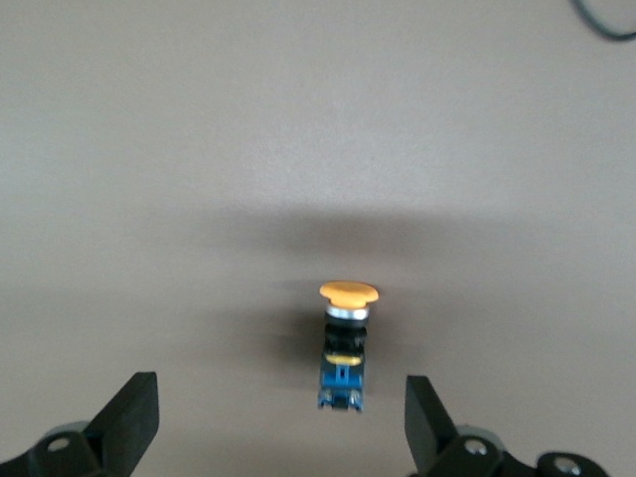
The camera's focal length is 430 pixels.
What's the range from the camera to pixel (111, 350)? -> I'd estimate 32.2 centimetres.
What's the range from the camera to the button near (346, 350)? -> I'd estimate 27.2 centimetres.
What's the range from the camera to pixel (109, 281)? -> I'd estimate 31.6 centimetres.
